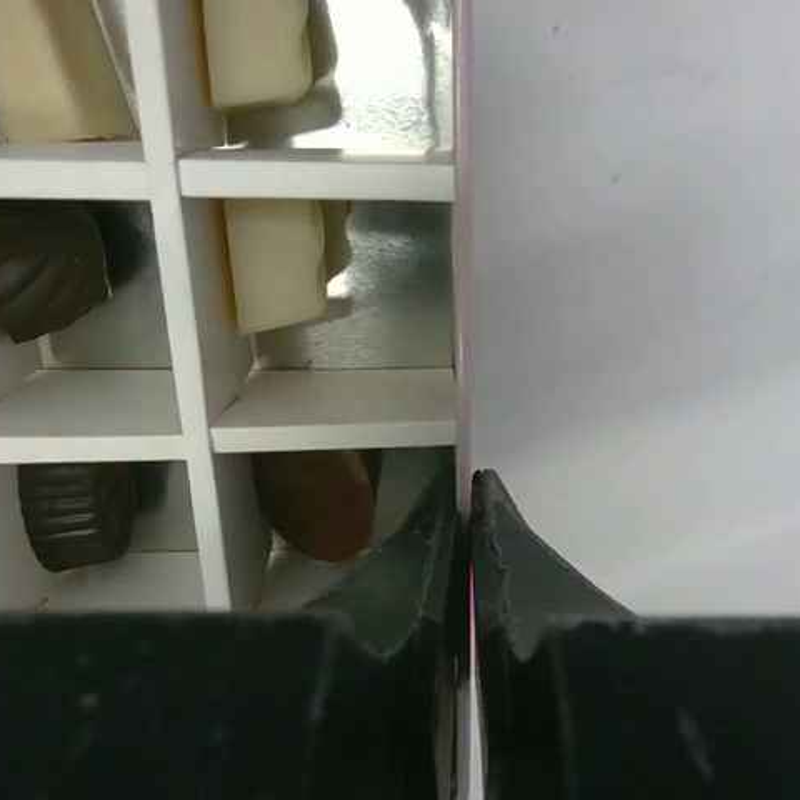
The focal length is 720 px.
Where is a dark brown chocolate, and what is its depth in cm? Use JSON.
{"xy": [315, 487], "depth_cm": 15.3}
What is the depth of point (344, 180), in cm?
11.4
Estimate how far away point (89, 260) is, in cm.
14.0
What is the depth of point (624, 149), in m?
0.211
